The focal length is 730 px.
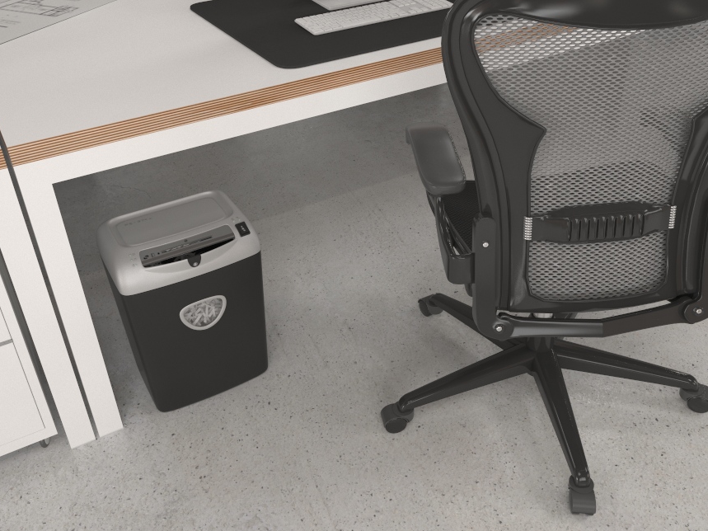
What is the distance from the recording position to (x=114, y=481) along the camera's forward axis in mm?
1678

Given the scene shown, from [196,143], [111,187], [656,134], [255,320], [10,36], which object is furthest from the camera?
[111,187]

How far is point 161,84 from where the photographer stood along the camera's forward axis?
1.59m

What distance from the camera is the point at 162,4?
2162 millimetres

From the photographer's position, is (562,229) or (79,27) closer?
(562,229)

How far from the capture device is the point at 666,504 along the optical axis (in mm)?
1565

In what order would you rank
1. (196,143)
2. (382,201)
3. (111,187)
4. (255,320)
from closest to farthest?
(196,143)
(255,320)
(382,201)
(111,187)

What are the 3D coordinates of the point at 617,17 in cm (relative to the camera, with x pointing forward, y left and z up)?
(106, -39, 37)

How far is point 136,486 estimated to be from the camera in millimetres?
1665

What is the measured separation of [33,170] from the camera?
4.57ft

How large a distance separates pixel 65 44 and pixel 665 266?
60.5 inches

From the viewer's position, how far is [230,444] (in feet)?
5.75

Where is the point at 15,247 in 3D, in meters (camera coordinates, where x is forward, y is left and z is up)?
(1.45, 0.67, 0.04)

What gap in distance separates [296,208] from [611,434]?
4.52ft

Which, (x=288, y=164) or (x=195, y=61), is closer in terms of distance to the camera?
(x=195, y=61)

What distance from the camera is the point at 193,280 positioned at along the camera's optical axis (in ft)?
5.43

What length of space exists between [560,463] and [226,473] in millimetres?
753

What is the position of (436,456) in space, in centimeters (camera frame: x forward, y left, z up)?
(170, -19, -44)

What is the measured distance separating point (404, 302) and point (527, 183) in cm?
95

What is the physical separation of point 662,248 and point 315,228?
130 centimetres

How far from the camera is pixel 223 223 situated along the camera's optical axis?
1692 mm

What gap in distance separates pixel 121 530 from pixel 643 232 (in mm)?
1212

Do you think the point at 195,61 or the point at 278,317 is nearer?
the point at 195,61
